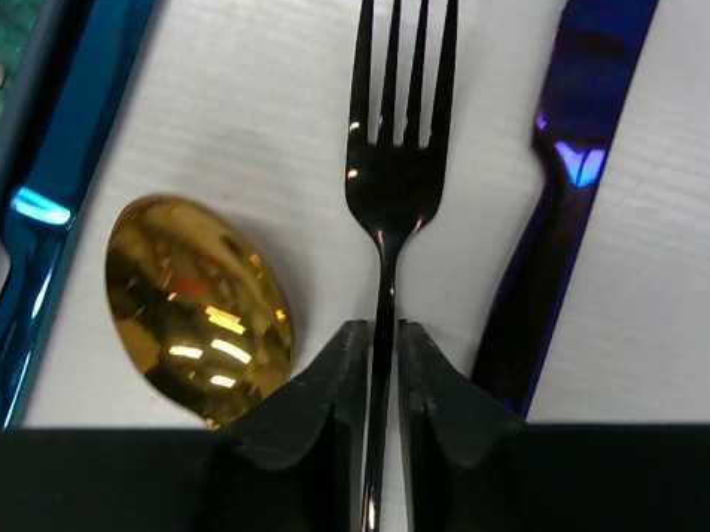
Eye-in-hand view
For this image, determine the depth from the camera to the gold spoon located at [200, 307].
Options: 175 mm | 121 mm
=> 121 mm
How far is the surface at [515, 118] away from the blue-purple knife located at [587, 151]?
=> 18 mm.
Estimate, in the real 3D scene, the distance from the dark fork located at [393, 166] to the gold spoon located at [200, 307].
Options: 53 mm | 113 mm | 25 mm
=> 53 mm
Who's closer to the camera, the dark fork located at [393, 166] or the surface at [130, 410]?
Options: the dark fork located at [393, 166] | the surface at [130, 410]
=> the dark fork located at [393, 166]
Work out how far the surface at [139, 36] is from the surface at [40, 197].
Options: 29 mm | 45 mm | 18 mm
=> 45 mm
